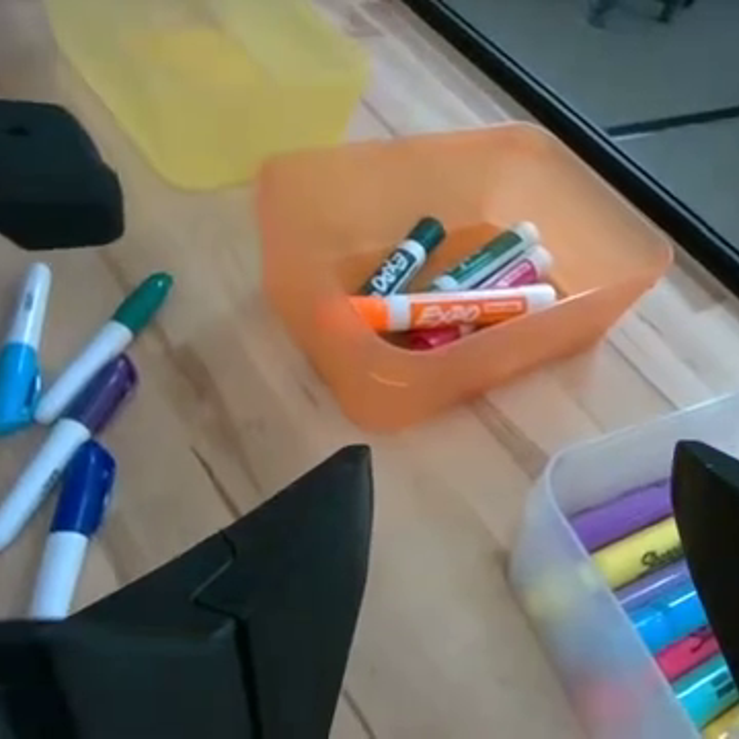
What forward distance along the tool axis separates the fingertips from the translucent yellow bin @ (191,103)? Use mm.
That'd be 252 millimeters.

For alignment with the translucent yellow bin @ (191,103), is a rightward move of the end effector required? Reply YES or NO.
NO

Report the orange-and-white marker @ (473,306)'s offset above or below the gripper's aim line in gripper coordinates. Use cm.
The gripper should go 3.2 centimeters down.

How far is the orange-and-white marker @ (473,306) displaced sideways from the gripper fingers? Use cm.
My estimate is 1.0 centimeters to the left.

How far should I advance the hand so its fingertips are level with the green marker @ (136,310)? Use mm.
Estimated 187 millimeters.

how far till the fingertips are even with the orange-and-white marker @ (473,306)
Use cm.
The orange-and-white marker @ (473,306): 21.8 centimeters.

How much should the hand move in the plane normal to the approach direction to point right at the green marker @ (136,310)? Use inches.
The alignment correction needed for the green marker @ (136,310) in the tool frame is 6.2 inches to the left and 1.0 inches down.

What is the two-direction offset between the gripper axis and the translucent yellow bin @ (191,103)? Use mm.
Go 147 millimeters to the left and 62 millimeters up.

